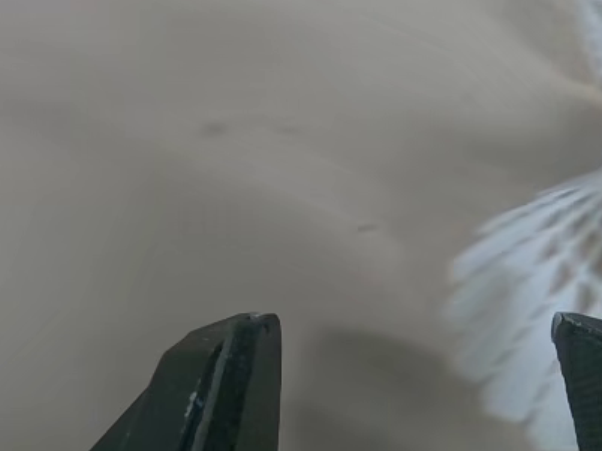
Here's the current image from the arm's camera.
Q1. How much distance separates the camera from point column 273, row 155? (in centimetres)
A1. approx. 14 centimetres

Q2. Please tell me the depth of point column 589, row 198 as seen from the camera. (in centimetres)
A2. approx. 13 centimetres

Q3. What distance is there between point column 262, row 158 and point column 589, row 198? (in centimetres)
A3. approx. 8 centimetres

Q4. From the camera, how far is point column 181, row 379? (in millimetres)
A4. approx. 71 millimetres

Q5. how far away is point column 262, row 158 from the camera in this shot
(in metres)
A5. approx. 0.14 metres

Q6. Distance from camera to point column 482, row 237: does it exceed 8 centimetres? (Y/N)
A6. Y

